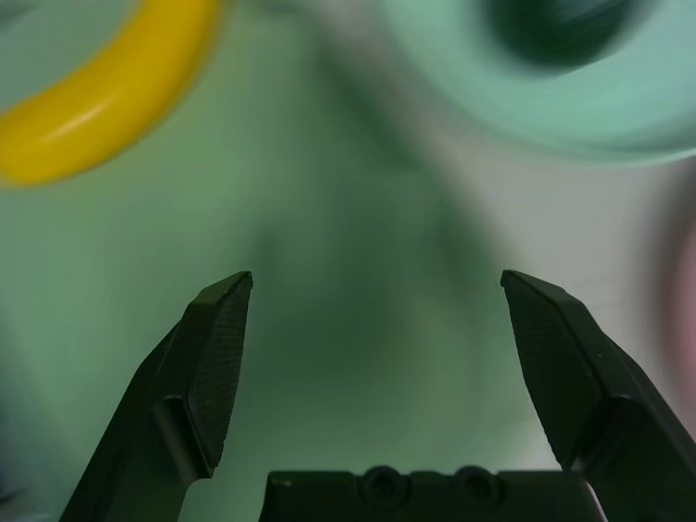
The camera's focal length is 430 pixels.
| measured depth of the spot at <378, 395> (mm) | 171 |
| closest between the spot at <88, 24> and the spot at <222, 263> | spot at <222, 263> |
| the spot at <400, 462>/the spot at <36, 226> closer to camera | spot at <400, 462> |
